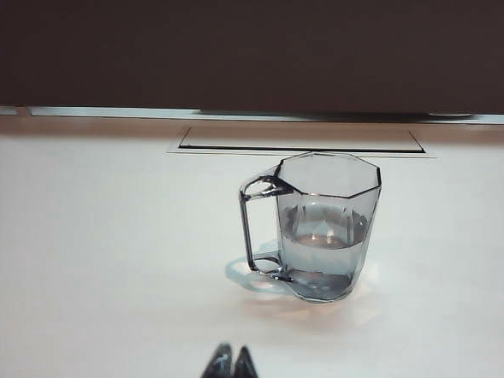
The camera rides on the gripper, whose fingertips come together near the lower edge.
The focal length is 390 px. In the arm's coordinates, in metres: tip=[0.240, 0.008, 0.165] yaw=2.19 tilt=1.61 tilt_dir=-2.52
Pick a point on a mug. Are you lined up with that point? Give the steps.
Mug: at (326, 227)
Spot straight below the gripper: below the picture
Error right in the picture: about 0.046 m
Error up in the picture: about 0.173 m
Picture right, in the arm's axes = (cos(yaw), sin(yaw)) = (cos(2.19), sin(2.19)) = (-0.580, 0.814)
Picture up, in the arm's axes = (-sin(yaw), cos(yaw)) = (-0.814, -0.580)
Move = error right * picture right + error up * picture up = 0.046 * (-0.580, 0.814) + 0.173 * (-0.814, -0.580) = (-0.168, -0.063) m
Goal = tip + move = (0.240, 0.008) + (-0.168, -0.063) = (0.072, -0.055) m
Length of the move = sqrt((-0.168)^2 + (-0.063)^2) = 0.179 m
Lined up (within 0.02 m)? 0.179 >= 0.02, so no
